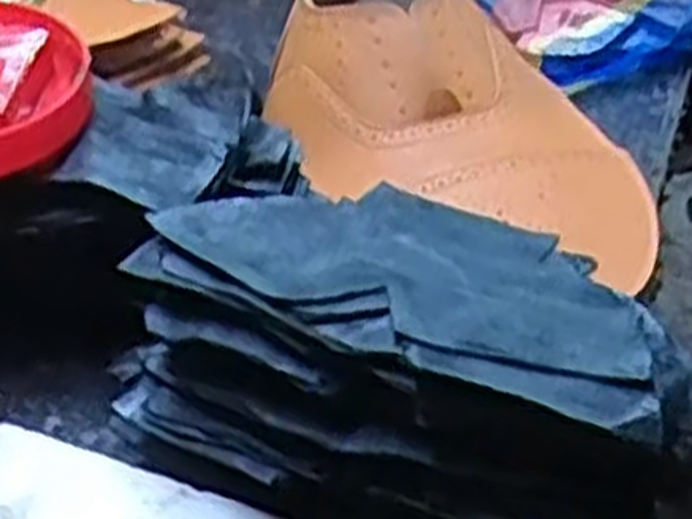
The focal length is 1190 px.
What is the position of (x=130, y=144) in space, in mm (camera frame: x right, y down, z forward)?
(-93, -49, 525)

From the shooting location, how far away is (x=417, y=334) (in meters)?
0.395

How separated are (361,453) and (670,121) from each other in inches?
15.68

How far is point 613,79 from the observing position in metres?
0.770

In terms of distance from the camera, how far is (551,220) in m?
0.623

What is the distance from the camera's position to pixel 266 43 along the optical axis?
836 mm

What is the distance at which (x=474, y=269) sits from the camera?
1.418 feet

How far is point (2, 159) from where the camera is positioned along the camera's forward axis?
1.659ft

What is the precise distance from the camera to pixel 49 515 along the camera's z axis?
461 millimetres

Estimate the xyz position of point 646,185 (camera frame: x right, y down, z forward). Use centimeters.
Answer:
(16.8, -4.1, 66.2)

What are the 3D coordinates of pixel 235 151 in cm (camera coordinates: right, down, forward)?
(-4.7, -4.6, 51.8)

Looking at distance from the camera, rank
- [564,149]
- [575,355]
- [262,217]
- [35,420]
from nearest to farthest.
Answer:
[575,355], [262,217], [35,420], [564,149]

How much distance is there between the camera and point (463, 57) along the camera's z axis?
674 millimetres

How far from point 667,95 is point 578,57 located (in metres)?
0.063

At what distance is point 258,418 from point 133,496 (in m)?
0.071

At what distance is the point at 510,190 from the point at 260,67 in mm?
253

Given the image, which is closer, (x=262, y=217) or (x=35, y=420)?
(x=262, y=217)

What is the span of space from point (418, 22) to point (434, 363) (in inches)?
13.01

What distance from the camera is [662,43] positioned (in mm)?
779

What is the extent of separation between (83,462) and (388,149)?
248mm

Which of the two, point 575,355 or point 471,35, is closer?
point 575,355

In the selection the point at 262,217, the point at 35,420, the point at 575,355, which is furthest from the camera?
the point at 35,420
